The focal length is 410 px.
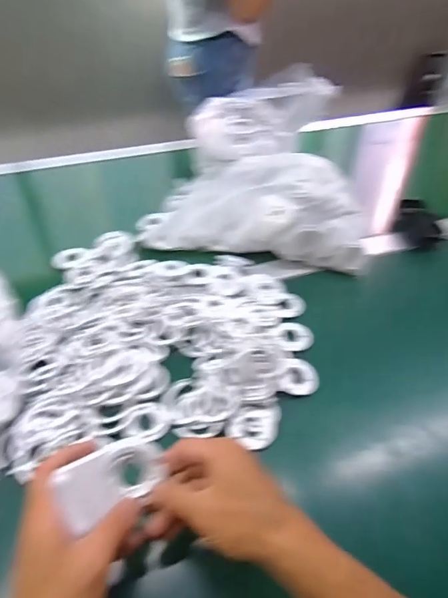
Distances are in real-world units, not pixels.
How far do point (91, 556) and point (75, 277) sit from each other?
39.0 centimetres

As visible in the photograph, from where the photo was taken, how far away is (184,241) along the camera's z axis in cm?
63.0

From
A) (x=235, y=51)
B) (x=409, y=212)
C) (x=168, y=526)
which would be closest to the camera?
(x=168, y=526)

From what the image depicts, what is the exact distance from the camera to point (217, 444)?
345 mm

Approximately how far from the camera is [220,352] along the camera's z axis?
0.490 m

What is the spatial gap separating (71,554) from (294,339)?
0.331m

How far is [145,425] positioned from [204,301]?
0.587ft

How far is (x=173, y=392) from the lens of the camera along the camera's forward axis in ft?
1.500

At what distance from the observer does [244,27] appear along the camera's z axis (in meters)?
1.200

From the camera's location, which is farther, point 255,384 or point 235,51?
point 235,51

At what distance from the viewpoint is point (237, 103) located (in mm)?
738

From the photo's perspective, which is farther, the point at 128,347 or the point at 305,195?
the point at 305,195

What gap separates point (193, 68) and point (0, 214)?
3.319 feet

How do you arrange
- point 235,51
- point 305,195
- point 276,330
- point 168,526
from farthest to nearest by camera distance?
point 235,51 → point 305,195 → point 276,330 → point 168,526

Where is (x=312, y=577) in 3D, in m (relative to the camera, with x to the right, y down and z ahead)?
(0.059, 0.185, 0.273)

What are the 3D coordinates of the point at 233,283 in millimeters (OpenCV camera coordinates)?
(13, -22, 565)

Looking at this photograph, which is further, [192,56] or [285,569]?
[192,56]

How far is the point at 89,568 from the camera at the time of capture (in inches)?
11.11

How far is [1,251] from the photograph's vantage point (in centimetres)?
174.8

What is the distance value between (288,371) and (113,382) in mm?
198

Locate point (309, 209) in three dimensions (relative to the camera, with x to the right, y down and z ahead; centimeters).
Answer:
(12.3, -12.8, 59.0)

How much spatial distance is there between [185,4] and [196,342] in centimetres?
115.2

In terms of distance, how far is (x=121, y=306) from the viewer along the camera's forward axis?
0.523 m
